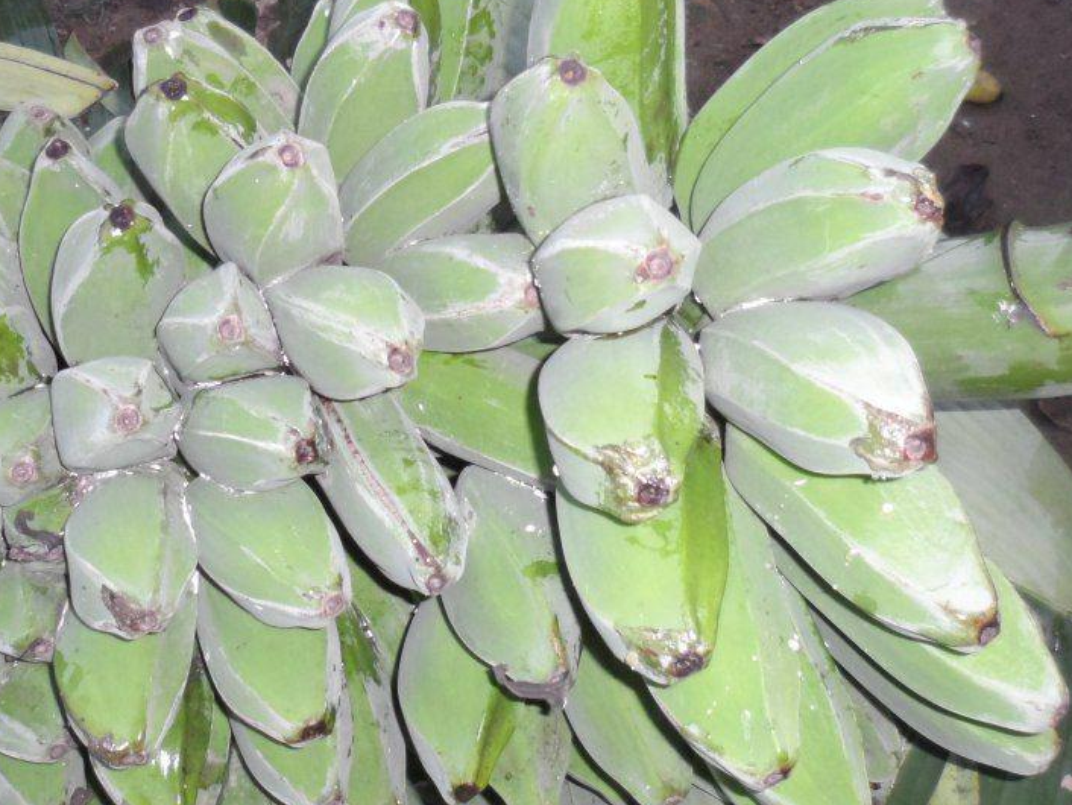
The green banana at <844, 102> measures four centimetres across.
